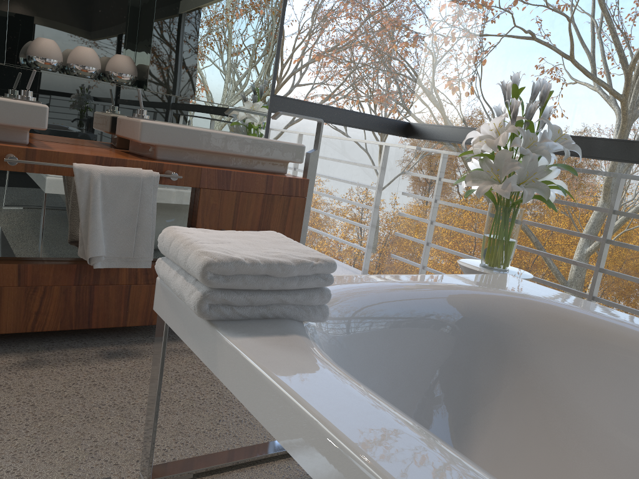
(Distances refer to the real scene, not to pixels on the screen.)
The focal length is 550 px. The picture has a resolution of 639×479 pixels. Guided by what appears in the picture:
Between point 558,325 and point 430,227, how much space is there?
6.49m

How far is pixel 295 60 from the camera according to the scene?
13997 millimetres

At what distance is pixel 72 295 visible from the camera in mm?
2024

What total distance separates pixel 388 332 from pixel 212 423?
0.61m

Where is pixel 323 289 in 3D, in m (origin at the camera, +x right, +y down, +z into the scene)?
(0.01, 0.12, 1.18)

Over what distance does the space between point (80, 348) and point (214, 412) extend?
2.11 ft

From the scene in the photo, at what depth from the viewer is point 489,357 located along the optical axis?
1645 mm

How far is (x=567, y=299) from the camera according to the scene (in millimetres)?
1779

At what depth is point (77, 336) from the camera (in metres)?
2.14

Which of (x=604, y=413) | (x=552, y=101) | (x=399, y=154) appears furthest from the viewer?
(x=399, y=154)

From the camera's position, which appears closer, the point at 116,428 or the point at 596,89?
the point at 116,428

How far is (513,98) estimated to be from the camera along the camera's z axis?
2051 millimetres

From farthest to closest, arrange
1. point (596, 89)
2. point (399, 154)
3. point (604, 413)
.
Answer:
point (596, 89)
point (399, 154)
point (604, 413)

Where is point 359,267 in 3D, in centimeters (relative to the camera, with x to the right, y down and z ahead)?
(409, 345, 5622)

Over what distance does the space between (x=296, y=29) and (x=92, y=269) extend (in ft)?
12.8

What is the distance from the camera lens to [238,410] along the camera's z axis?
1.77m

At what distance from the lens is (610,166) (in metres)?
12.7

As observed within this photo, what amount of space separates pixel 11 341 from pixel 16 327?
0.33 ft

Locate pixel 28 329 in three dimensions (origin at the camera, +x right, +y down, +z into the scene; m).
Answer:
(-1.03, 0.34, 1.97)

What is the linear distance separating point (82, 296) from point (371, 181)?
13.7ft

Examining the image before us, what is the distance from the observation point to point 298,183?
246 cm

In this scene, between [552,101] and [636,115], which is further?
[636,115]

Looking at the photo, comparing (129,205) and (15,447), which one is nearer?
(15,447)
